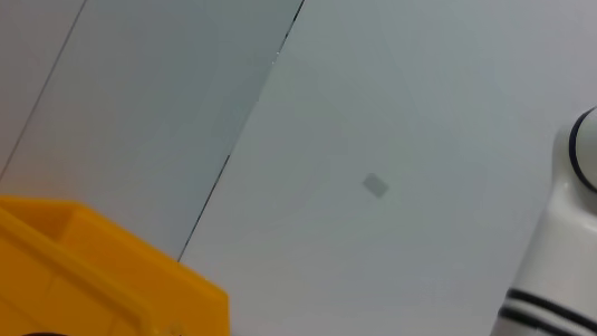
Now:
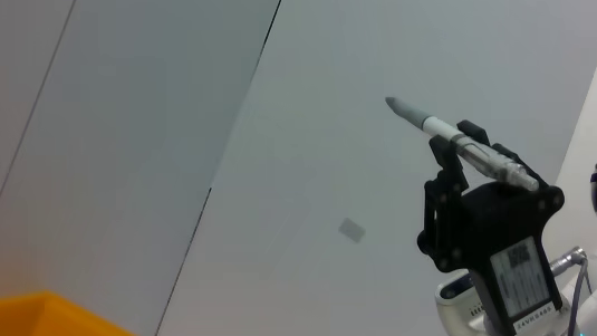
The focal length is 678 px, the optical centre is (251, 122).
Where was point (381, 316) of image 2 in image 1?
[396, 271]
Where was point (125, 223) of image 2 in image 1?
[155, 150]
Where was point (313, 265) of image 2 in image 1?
[333, 215]
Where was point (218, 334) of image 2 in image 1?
[234, 274]
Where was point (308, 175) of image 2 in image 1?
[337, 128]
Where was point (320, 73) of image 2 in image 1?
[359, 28]
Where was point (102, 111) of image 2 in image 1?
[143, 31]
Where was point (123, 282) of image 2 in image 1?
[148, 209]
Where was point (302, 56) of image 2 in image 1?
[343, 10]
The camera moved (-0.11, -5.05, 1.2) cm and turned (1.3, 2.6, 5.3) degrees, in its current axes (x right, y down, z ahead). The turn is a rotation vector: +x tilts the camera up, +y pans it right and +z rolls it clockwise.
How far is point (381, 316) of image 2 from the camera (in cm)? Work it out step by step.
Match in image 1: (396, 271)
Lens distortion: small
Corrected for the turn = (396, 271) rotated by (-1.3, -2.6, -5.3) degrees = (379, 273)
Disparity in y = 273 - 316 = -43 px
Pixels from centre = 273 - 122 = 151 px
Depth = (focal length * move down - pixels from centre * move ahead) / disparity = (678 * (-5.05) - 151 * 1.2) / (-43) = (-3423.9 - 181.2) / (-43) = -3605.1 / (-43) = 83.8 cm
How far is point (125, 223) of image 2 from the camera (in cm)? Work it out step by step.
Match in image 1: (155, 150)
Lens distortion: small
Corrected for the turn = (155, 150) rotated by (-1.3, -2.6, -5.3) degrees = (127, 176)
Disparity in y = 176 - 223 = -47 px
Pixels from centre = 176 - 122 = 54 px
Depth = (focal length * move down - pixels from centre * move ahead) / disparity = (678 * (-5.05) - 54 * 1.2) / (-47) = (-3423.9 - 64.8) / (-47) = -3488.7 / (-47) = 74.2 cm
